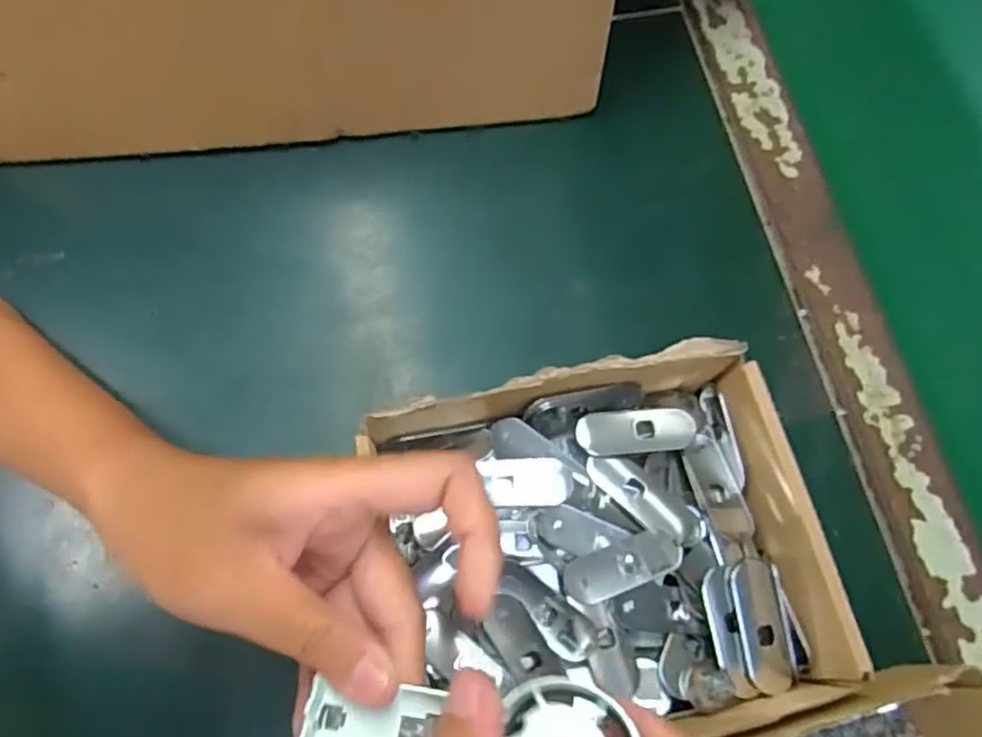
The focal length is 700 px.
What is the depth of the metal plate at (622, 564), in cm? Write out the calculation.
Edges: (564, 592), (680, 545)
Actual size: about 5.1 cm
Size in pixels = sqrt((680 - 564)^2 + (592 - 545)^2) = 125 px
Depth = focal length * actual size / size in pixels = 700 * 5.1 / 125 = 28.6 cm
